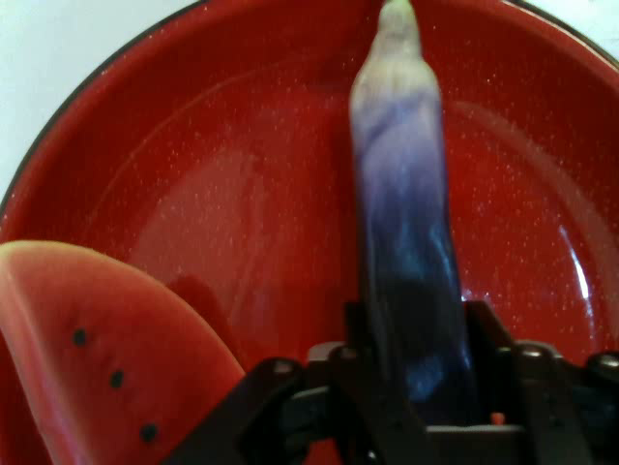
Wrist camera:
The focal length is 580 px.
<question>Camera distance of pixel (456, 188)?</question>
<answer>It's 217 mm away.</answer>
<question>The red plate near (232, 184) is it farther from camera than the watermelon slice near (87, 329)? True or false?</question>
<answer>true</answer>
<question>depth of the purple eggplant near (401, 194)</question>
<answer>175 mm.</answer>
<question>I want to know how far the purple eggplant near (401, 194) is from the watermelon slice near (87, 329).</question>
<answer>Roughly 96 mm in a straight line.</answer>
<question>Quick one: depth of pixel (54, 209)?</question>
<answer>Roughly 207 mm.</answer>
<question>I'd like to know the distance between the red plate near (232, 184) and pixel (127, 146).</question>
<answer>Roughly 41 mm in a straight line.</answer>
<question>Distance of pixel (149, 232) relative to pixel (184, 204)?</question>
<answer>Looks like 17 mm.</answer>
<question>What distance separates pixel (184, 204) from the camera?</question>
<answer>The depth is 223 mm.</answer>
